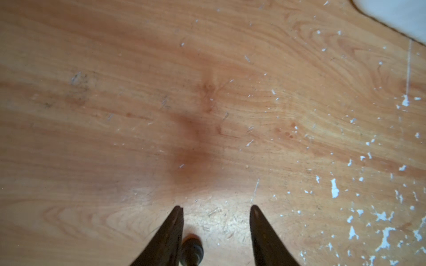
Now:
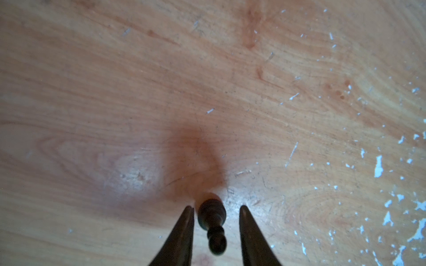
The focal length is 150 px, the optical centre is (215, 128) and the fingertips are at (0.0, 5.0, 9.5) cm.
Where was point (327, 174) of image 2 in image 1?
[289, 202]
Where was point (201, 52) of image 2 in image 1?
[170, 122]
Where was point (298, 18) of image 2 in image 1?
[244, 83]
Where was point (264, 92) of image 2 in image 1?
[225, 144]
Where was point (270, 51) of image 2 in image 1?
[225, 112]
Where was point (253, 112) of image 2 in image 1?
[217, 161]
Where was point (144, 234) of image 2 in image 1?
out of view
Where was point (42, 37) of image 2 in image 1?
[46, 132]
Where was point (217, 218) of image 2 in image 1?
[195, 258]
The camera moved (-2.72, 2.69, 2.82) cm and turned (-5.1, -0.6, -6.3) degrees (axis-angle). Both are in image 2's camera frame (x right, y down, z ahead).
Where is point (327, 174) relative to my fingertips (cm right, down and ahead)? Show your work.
Match in image 1: (289, 202)
Lens distortion: small
Without the rotation = (289, 202) rotated by (5.1, 0.6, 6.3) degrees = (280, 194)
Disparity in x = 280 - 327 = -47 px
Pixels from centre = 280 - 215 = 65 px
Depth = (focal length * move right - pixels from centre * move ahead) / disparity = (150 * (-2.72) - 65 * 2.82) / (-47) = (-408 - 183.3) / (-47) = -591.3 / (-47) = 12.6 cm
Right of the camera: about 9.4 cm
Down from the camera: about 3.7 cm
From the fingertips = (right, down, depth) - fingertips = (9.4, 3.7, 12.6) - (0.0, 5.0, 9.5) = (9.4, -1.3, 3.1) cm
Between the fingers? no
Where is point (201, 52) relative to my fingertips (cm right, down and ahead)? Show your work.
Match in image 1: (170, 122)
Lens distortion: small, but non-square pixels can throw off triangulation
Depth: about 10.1 cm
Right of the camera: about -0.9 cm
Down from the camera: about -4.8 cm
From the fingertips = (right, down, depth) - fingertips = (-0.9, -4.8, 10.1) - (0.0, 5.0, 9.5) = (-0.9, -9.8, 0.6) cm
Between the fingers? no
